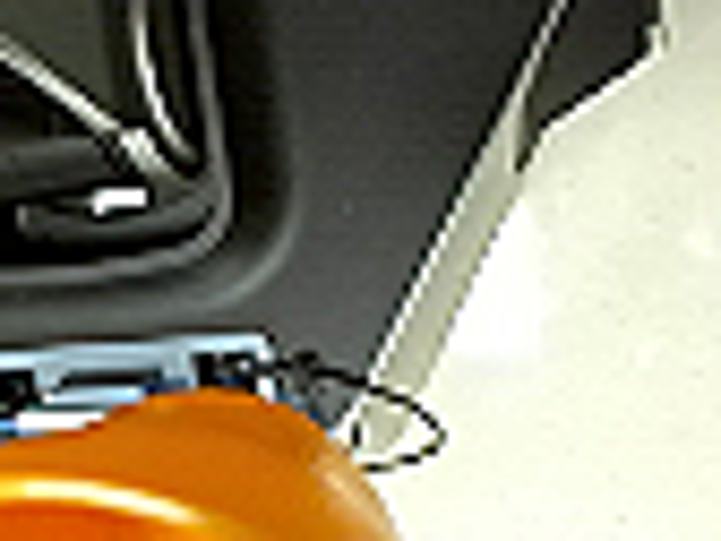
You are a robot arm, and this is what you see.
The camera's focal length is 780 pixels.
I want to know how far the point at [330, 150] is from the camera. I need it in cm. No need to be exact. 44 cm
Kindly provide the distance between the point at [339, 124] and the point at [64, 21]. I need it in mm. 158 mm
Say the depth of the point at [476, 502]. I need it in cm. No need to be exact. 80 cm
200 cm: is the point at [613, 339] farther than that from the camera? nope
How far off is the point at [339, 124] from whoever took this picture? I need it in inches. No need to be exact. 17 in
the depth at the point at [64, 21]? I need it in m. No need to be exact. 0.35 m
